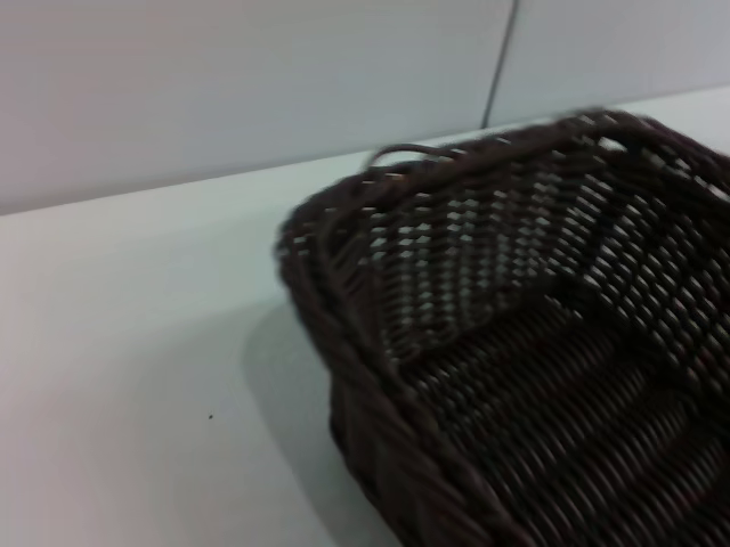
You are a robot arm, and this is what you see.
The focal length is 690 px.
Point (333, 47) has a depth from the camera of 43 cm.
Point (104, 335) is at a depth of 37 cm.
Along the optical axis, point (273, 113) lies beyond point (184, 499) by 14 cm.
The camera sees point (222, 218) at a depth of 44 cm.
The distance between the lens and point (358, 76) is 45 cm.
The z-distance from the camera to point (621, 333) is 39 cm.
